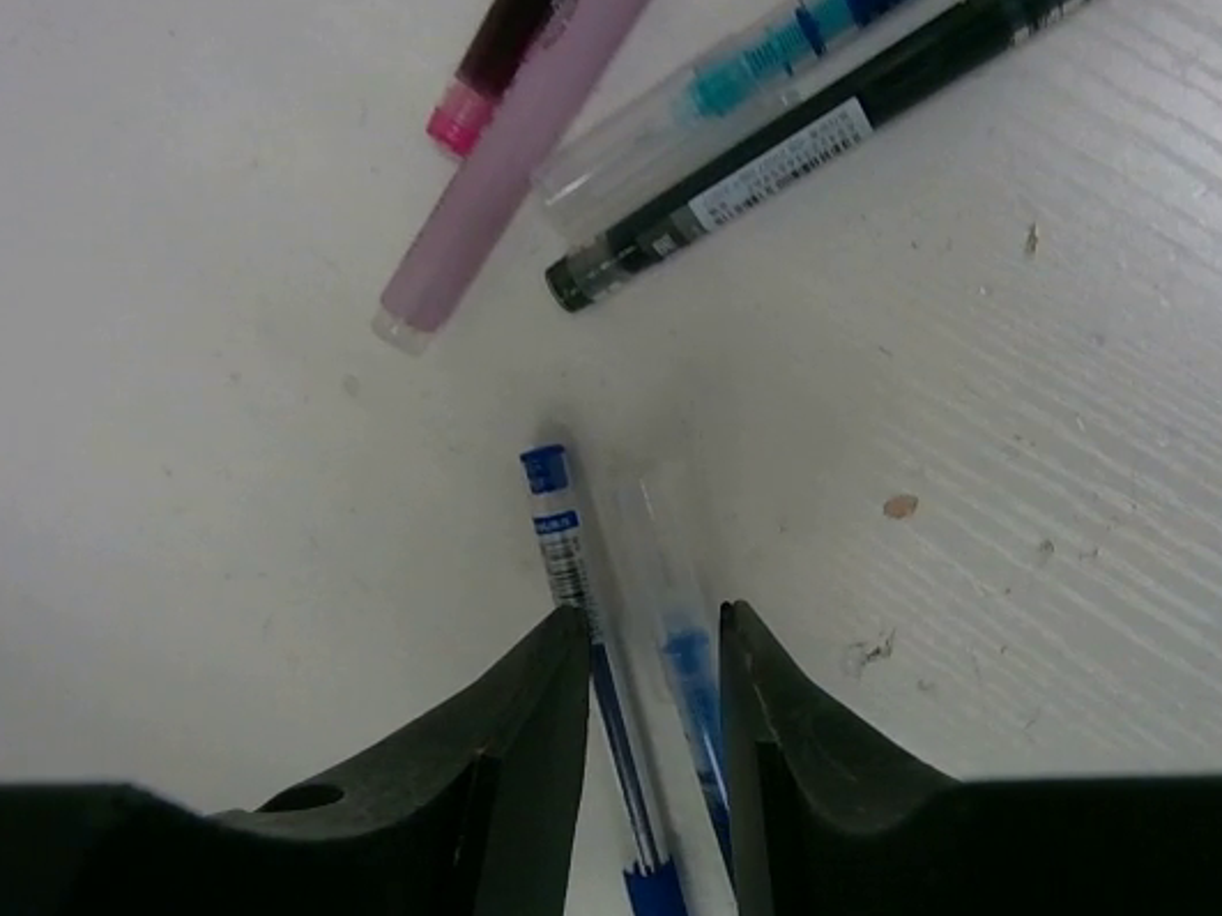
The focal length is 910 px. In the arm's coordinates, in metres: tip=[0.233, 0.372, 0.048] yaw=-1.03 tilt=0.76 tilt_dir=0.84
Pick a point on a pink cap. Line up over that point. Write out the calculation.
Pink cap: pixel (459, 123)
Where the gripper would land: (682, 596)
Offset right in the image ≈ -0.036 m
Offset up in the image ≈ 0.082 m
Image right, in the arm's axes = (cos(yaw), sin(yaw)) = (cos(-1.03), sin(-1.03)) = (0.515, -0.857)
Image up, in the arm's axes = (-sin(yaw), cos(yaw)) = (0.857, 0.515)
Move = offset right * image right + offset up * image up = -0.036 * (0.515, -0.857) + 0.082 * (0.857, 0.515) = (0.052, 0.073) m
Target = tip + move = (0.233, 0.372) + (0.052, 0.073) = (0.285, 0.445) m
Distance to move = sqrt(0.052^2 + 0.073^2) = 0.090 m
Lined up to begin with (within 0.02 m)? 0.090 >= 0.02, so no
